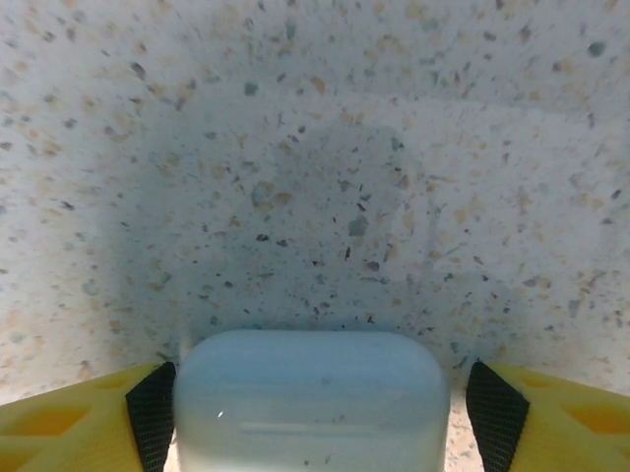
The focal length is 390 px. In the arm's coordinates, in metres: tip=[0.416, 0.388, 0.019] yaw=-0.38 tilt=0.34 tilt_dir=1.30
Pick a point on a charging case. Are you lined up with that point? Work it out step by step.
Charging case: pixel (311, 392)
Going straight down, the gripper lands at: (322, 382)
Gap right in the picture ≈ -0.002 m
Gap up in the picture ≈ 0.008 m, ignoring height (the point only appears below the landing spot because of the viewpoint)
Picture right, in the arm's axes = (cos(yaw), sin(yaw)) = (cos(-0.38), sin(-0.38)) = (0.929, -0.371)
Picture up, in the arm's axes = (-sin(yaw), cos(yaw)) = (0.371, 0.929)
Move = gap right * picture right + gap up * picture up = -0.002 * (0.929, -0.371) + 0.008 * (0.371, 0.929) = (0.001, 0.008) m
Target = tip + move = (0.416, 0.388) + (0.001, 0.008) = (0.417, 0.396) m
Length of the move = sqrt(0.001^2 + 0.008^2) = 0.008 m
Lined up (within 0.02 m)? 0.008 < 0.02, so yes
